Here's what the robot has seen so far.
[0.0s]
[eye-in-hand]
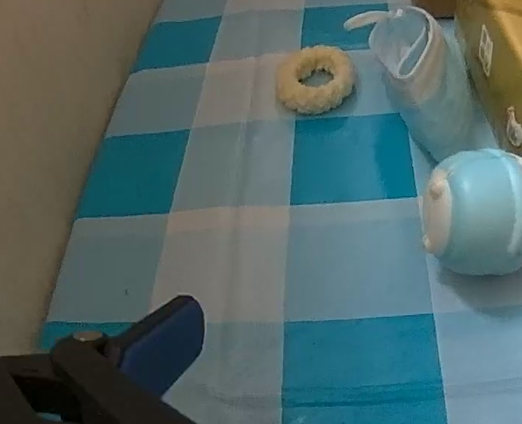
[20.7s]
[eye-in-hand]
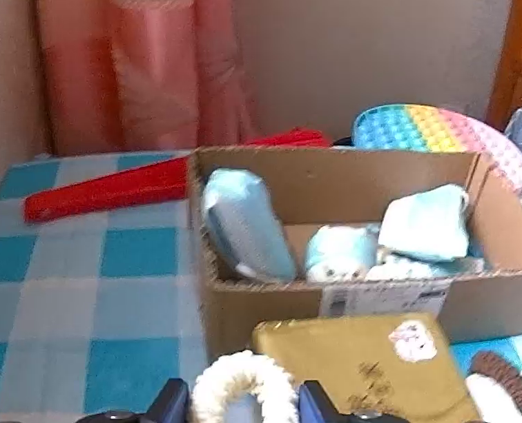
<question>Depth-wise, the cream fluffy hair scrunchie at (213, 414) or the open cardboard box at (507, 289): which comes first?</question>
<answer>The cream fluffy hair scrunchie</answer>
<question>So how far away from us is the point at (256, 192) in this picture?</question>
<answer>About 0.293 meters</answer>
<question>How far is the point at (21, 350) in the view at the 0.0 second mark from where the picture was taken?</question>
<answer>About 0.210 meters</answer>
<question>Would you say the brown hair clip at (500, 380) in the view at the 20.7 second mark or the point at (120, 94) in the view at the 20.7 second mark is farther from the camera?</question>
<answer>The point at (120, 94) in the view at the 20.7 second mark</answer>
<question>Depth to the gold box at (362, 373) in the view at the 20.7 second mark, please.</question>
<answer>About 0.217 meters</answer>
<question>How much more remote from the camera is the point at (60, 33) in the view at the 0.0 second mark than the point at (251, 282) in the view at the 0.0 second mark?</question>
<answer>About 0.034 meters</answer>
